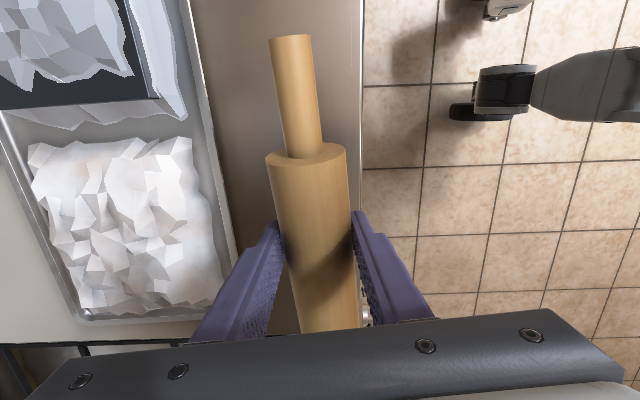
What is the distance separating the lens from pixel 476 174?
1.218 meters

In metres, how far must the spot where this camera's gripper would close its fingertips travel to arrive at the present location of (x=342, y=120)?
0.125

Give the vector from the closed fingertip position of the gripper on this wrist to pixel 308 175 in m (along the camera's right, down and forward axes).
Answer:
(-0.004, -0.036, -0.058)

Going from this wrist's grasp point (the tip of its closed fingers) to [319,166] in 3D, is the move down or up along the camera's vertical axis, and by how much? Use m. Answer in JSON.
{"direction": "up", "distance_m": 0.040}

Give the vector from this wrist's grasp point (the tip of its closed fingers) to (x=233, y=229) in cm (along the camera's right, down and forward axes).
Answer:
(-9.5, 1.0, 11.0)

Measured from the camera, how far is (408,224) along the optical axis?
4.251 feet

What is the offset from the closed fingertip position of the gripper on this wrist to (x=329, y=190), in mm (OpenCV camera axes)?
(7, -28, -51)

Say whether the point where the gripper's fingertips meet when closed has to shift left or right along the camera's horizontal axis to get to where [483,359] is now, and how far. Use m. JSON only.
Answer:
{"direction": "right", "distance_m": 0.037}

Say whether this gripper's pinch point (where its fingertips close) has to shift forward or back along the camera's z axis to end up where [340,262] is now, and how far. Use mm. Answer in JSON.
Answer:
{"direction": "back", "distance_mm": 28}

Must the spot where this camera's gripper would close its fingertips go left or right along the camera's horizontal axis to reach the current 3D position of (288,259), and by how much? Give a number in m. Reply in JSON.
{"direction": "left", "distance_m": 0.019}

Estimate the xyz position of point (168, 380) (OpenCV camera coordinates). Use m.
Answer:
(-0.035, 0.042, 0.065)

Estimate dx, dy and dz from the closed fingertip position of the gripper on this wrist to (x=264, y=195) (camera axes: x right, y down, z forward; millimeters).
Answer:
(-58, -27, 96)

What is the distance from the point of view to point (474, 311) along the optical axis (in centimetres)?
147.0

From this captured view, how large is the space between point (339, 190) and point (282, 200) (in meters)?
0.033

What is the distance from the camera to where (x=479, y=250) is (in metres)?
1.345

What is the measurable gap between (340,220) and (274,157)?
5.4 cm

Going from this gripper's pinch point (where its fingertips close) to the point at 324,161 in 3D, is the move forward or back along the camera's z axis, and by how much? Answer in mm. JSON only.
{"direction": "back", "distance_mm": 58}

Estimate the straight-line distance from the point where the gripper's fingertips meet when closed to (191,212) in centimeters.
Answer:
14.8

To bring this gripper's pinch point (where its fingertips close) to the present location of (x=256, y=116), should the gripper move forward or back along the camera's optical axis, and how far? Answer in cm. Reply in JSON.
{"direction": "forward", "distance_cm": 6.9}

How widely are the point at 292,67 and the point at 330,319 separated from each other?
15.9 cm
